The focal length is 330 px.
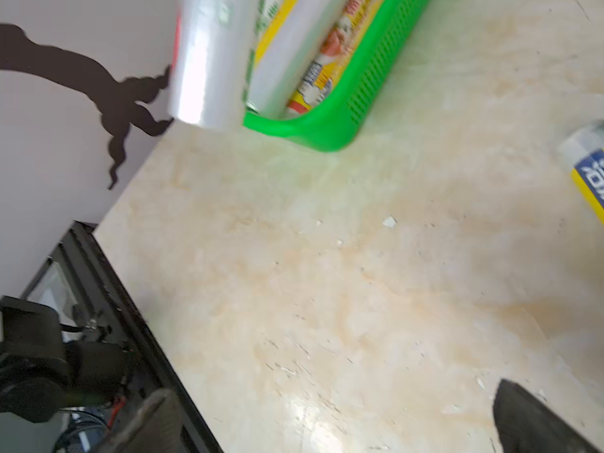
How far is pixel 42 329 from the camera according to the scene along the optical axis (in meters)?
0.342

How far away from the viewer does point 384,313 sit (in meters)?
0.290

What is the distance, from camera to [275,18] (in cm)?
39.7

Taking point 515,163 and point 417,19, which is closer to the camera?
point 515,163

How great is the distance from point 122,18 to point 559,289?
670mm

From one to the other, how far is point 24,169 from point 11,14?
20.3 cm

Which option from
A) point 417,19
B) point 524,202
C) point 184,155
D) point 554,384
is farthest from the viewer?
point 184,155

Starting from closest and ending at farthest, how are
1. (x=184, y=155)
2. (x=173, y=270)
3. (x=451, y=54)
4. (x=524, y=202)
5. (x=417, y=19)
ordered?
(x=524, y=202) → (x=451, y=54) → (x=417, y=19) → (x=173, y=270) → (x=184, y=155)

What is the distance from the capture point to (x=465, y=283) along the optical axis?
0.263 meters

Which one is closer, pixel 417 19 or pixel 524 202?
pixel 524 202

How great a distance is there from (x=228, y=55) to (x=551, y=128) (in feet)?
0.897

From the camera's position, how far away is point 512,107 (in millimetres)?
290

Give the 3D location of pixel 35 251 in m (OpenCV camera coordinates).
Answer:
(-0.453, 0.040, 0.616)

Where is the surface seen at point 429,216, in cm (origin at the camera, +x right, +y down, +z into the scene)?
(12.1, -0.9, 29.8)

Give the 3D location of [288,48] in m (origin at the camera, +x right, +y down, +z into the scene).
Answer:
(-0.013, -0.180, 0.353)

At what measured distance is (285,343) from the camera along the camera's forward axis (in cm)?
33.1

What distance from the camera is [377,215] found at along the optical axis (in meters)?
0.325

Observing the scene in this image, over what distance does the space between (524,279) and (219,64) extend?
0.859ft

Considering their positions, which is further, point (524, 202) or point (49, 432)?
point (49, 432)

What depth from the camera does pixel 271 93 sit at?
35.2 centimetres

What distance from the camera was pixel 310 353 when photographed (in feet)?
1.028

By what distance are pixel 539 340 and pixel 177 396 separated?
1.170ft

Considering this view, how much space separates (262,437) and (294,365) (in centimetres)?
6.4
